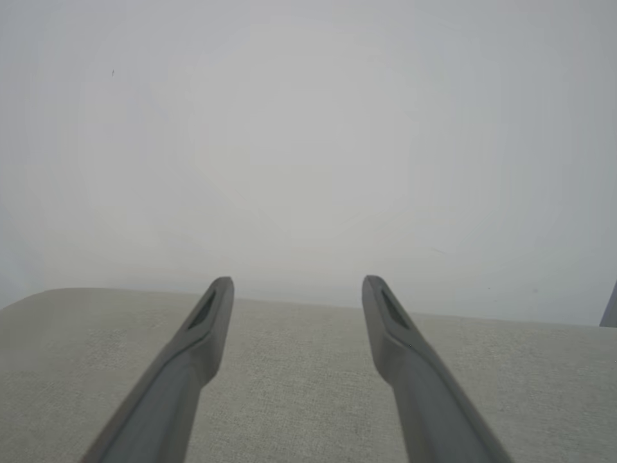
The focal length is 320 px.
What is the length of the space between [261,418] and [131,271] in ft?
1.726

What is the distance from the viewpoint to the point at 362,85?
449 mm

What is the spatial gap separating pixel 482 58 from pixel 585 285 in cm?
36.8

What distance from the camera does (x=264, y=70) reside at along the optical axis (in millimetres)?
466

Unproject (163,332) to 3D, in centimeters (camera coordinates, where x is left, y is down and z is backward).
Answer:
(18.1, 12.7, -39.2)

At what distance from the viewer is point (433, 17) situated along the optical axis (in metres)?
0.405

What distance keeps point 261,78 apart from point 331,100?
4.33 inches

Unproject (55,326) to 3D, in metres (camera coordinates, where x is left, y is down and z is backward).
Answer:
(0.360, 0.135, -0.431)

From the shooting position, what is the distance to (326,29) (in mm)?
432

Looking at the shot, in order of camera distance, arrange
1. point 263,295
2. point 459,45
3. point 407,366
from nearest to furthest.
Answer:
1. point 407,366
2. point 459,45
3. point 263,295

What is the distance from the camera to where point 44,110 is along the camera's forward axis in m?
0.564

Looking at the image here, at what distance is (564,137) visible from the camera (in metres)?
0.427

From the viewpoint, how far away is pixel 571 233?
0.469m

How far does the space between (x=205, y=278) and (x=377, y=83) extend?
460mm

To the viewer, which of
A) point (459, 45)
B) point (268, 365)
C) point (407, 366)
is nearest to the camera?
point (407, 366)

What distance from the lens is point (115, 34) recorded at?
488 mm

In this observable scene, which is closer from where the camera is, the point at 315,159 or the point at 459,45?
the point at 459,45

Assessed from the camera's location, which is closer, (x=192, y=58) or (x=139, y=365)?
(x=139, y=365)

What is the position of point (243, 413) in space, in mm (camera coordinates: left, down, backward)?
(56, 159, -276)

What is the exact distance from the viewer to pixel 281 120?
487 mm

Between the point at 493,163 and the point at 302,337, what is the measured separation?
1.152 ft

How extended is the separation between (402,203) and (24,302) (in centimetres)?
64.9

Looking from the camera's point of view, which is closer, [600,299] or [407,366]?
[407,366]
